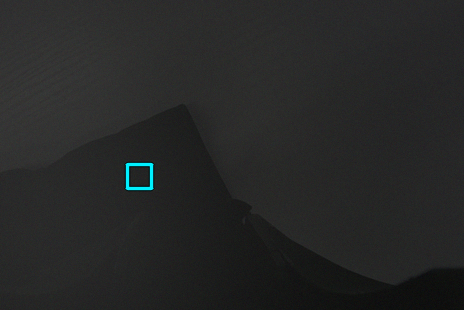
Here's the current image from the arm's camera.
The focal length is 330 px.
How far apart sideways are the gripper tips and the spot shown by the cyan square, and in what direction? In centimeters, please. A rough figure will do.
left 3 centimetres
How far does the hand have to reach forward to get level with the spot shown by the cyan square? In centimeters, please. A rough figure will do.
4 centimetres
